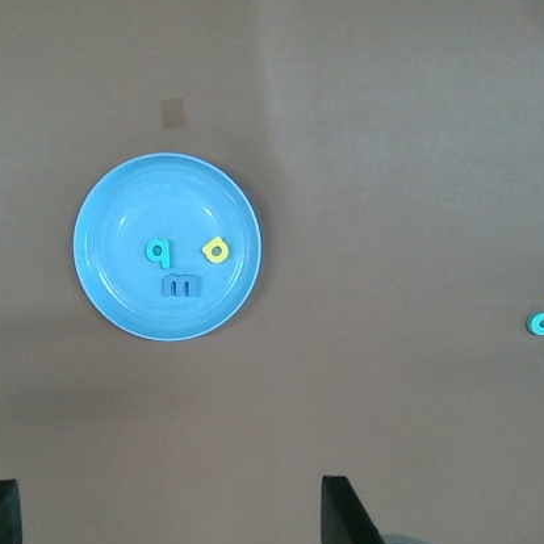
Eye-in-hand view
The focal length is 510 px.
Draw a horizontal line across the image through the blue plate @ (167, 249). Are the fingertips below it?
Yes.
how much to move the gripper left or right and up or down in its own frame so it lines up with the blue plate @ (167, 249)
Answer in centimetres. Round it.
Go 3 cm to the left and 8 cm up.
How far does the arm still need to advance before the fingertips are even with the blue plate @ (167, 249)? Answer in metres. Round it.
Approx. 0.40 m.
